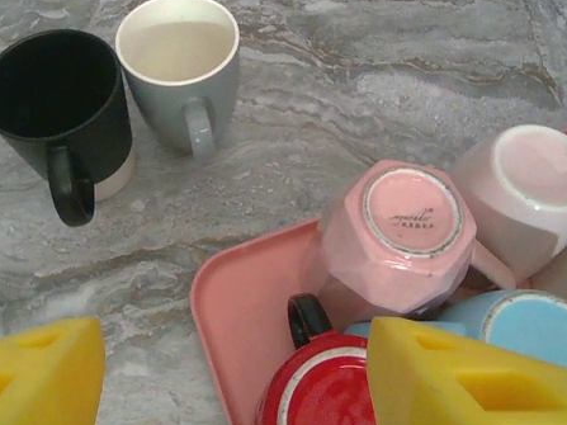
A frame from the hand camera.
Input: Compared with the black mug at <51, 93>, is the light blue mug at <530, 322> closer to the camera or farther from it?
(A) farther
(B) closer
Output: (B)
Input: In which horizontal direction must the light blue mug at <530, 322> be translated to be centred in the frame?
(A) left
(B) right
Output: (A)
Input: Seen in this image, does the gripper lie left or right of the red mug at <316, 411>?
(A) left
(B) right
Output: (A)
